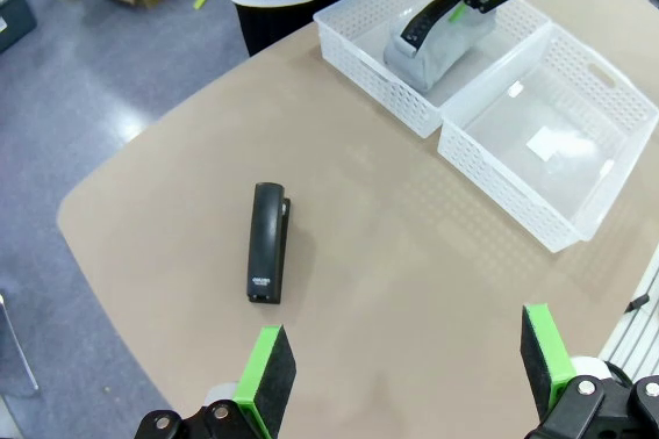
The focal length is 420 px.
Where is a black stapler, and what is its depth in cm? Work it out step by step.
Location: (270, 222)
Edge pixels: (261, 302), (274, 183)
Apparent span = sqrt((274 - 261)^2 + (302 - 183)^2) = 120 px
Real span: about 11.8 cm
Distance from the camera = focal length * real span / apparent span = 420 * 11.8 / 120 = 41.3 cm
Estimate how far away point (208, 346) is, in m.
0.39
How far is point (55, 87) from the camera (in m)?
1.61
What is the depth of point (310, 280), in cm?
43.5
